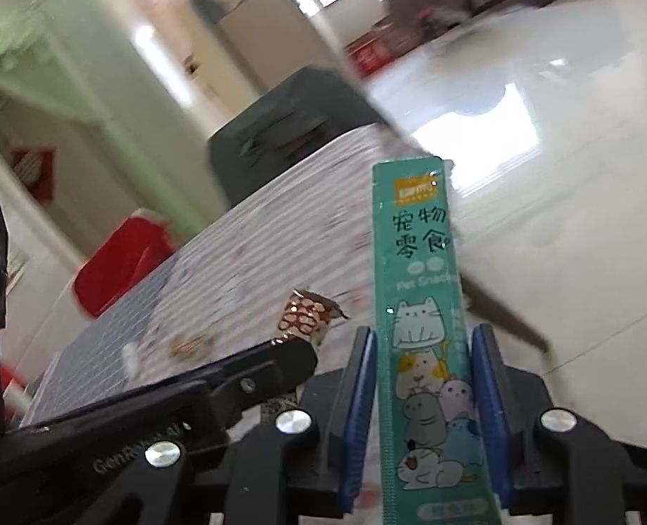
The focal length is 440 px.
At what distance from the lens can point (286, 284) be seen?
16.96 inches

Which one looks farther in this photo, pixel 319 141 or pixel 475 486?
pixel 319 141

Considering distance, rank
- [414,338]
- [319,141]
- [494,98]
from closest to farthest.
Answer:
1. [414,338]
2. [319,141]
3. [494,98]

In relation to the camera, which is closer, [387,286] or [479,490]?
[479,490]

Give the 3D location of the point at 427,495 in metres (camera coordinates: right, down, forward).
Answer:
(0.024, 0.061, 0.098)

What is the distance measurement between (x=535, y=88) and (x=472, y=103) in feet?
1.362

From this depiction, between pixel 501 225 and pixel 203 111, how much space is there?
1.882 m

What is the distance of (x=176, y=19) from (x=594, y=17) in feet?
9.705

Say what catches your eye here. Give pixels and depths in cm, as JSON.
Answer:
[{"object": "teal snack stick", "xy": [428, 358], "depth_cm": 12.1}]

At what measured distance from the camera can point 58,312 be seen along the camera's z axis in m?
1.485

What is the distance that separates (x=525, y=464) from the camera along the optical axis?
6.6 cm

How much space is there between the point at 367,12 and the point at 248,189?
397.5 centimetres

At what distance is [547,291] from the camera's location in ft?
3.555

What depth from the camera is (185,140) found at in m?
2.374

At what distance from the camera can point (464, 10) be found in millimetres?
3386

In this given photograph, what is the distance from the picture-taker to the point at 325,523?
206 millimetres

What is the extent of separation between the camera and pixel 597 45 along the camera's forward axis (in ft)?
6.039

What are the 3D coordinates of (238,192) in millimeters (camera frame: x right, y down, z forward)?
(-262, -207, 1291)
